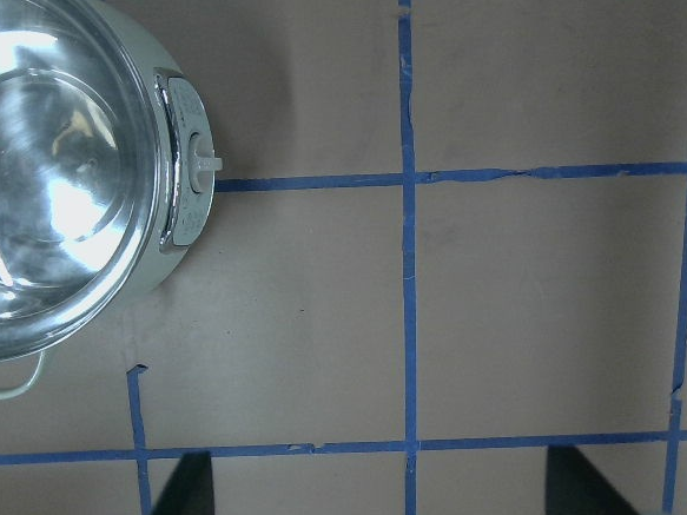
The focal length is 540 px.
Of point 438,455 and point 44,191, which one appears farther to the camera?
point 438,455

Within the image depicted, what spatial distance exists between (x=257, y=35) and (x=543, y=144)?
0.814 ft

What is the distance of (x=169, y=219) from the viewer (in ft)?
1.128

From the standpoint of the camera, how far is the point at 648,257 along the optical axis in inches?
18.32

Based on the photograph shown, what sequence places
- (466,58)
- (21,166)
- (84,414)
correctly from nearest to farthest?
(21,166), (466,58), (84,414)

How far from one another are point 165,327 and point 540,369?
33.0 cm

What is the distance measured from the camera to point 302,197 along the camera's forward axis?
45.5 cm

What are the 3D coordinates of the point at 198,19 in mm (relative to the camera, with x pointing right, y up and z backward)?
(-115, 189, -431)

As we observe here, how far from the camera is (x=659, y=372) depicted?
0.482 metres

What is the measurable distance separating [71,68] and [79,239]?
0.122 m

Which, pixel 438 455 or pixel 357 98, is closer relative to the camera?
pixel 357 98

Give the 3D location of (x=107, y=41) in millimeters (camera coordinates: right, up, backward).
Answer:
(-135, 123, -310)

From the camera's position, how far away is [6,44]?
36.4 centimetres

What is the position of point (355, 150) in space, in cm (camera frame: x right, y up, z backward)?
(1.0, 8.8, -44.8)

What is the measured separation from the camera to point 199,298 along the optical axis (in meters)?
0.468

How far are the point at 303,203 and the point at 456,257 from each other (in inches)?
5.42

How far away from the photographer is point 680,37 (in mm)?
436

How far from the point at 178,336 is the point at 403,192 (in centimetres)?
23.0

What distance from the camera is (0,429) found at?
486 millimetres

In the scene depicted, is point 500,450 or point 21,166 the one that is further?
point 500,450

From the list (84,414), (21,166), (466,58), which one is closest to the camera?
(21,166)

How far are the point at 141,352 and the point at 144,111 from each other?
24.0cm

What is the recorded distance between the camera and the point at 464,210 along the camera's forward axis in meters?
0.457
